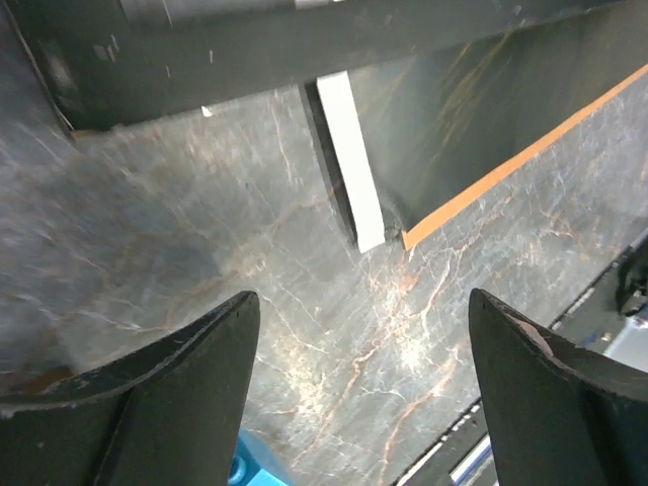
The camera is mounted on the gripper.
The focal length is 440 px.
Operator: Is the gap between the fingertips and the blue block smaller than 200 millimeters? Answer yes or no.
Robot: Yes.
